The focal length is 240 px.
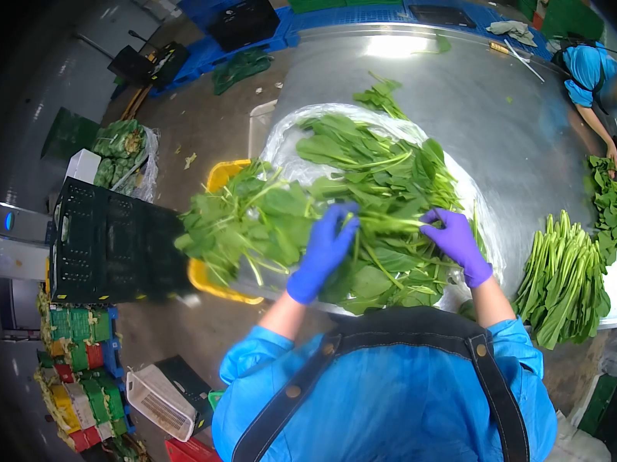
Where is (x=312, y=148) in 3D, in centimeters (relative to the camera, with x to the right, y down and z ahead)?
(0.8, -22.3, 61.8)

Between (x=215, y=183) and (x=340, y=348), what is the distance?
954 mm

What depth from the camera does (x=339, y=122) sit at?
589 millimetres

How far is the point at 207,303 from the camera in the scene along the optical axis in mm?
1591

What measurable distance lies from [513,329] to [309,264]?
35.7 centimetres

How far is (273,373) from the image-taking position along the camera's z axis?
8.59 inches

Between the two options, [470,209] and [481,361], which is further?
[470,209]

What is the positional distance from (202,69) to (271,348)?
2.668 metres

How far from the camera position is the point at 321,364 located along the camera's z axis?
0.756 feet

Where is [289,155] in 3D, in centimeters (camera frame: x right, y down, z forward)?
(-5.7, -22.1, 67.6)

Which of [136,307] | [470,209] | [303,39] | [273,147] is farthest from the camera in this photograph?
[136,307]

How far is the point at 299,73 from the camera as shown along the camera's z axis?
2.311 feet

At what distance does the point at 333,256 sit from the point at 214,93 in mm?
2037

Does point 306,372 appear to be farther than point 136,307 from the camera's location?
No

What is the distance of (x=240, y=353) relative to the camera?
32.7 cm

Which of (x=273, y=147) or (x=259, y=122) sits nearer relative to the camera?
(x=273, y=147)

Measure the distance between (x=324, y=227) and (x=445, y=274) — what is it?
31.2 cm

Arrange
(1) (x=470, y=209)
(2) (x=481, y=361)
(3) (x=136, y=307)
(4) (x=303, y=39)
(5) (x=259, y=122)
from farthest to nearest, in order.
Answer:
(3) (x=136, y=307) > (5) (x=259, y=122) > (4) (x=303, y=39) > (1) (x=470, y=209) > (2) (x=481, y=361)

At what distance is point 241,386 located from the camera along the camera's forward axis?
0.199 meters

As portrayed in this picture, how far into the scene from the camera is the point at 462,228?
0.320m

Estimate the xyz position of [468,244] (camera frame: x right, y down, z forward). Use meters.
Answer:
(0.250, 0.018, 0.312)

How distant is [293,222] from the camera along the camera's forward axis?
0.541 m

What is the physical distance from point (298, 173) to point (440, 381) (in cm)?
57.6
